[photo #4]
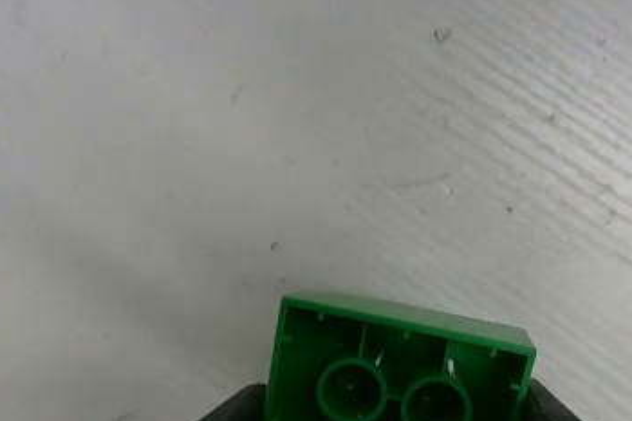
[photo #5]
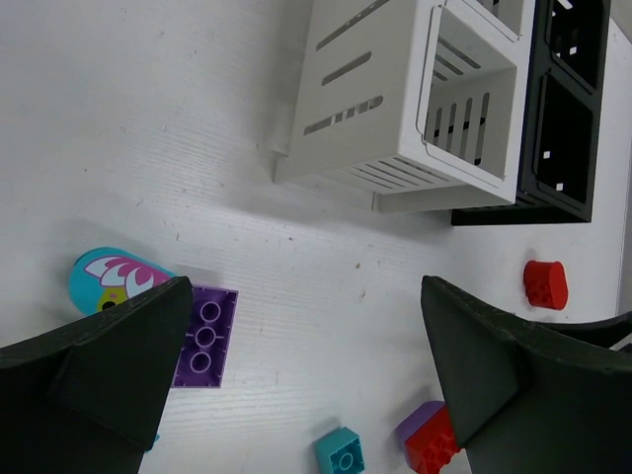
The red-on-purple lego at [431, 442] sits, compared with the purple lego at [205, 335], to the right in the photo.
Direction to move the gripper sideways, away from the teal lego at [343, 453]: left.
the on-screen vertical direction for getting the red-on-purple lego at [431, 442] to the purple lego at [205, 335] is up
